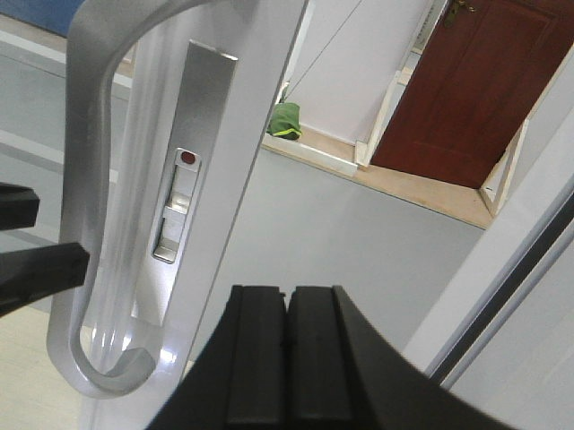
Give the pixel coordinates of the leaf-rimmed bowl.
I can't see the leaf-rimmed bowl here.
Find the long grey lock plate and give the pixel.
(184, 179)
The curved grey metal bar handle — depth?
23.4 cm.
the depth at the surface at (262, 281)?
165.8 cm.
